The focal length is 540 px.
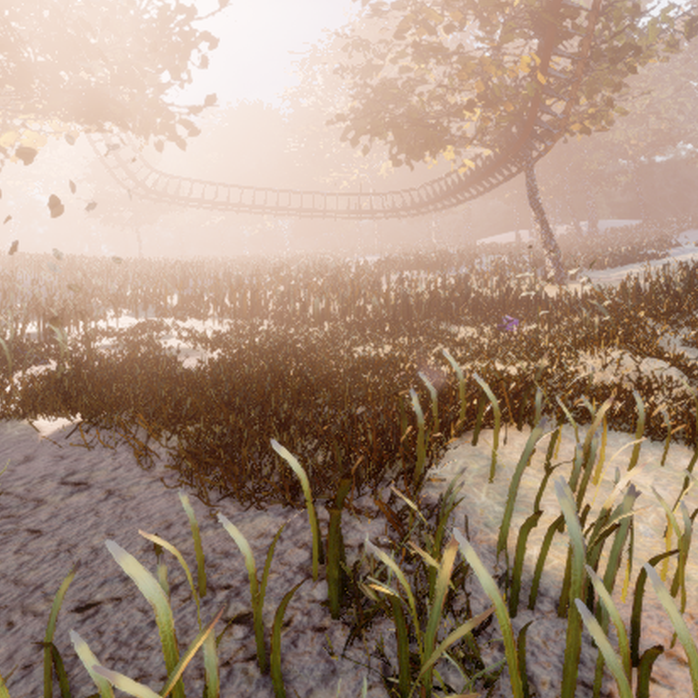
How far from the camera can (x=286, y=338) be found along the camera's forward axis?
14456 millimetres

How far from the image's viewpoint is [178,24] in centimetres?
1399

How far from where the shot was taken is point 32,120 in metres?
18.5

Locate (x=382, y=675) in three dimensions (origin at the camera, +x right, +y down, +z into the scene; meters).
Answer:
(0.19, 1.67, 3.07)

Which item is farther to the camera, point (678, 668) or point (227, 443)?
point (227, 443)

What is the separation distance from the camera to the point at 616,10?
1807 cm

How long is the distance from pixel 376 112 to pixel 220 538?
2242cm

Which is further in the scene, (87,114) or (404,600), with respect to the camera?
(87,114)

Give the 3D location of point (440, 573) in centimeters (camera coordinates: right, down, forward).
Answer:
(45, 105, 272)

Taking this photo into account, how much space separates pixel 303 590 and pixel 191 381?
6.96m

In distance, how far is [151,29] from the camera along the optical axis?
1401 centimetres

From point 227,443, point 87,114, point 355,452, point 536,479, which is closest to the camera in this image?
point 355,452

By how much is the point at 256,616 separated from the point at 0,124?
18.2m

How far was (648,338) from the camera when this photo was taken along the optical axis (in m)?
11.6

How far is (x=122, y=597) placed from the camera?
4168 mm

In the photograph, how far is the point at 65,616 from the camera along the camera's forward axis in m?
4.02

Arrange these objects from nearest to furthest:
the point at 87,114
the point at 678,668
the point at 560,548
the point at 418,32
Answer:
the point at 678,668 < the point at 560,548 < the point at 87,114 < the point at 418,32

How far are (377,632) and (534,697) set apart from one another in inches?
37.3

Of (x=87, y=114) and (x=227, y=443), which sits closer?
(x=227, y=443)

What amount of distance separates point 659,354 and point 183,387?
27.7ft

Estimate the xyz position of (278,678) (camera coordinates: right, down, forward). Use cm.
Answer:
(-35, 164, 302)

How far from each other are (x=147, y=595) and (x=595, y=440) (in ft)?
14.4

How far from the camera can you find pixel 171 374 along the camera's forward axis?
33.4 feet
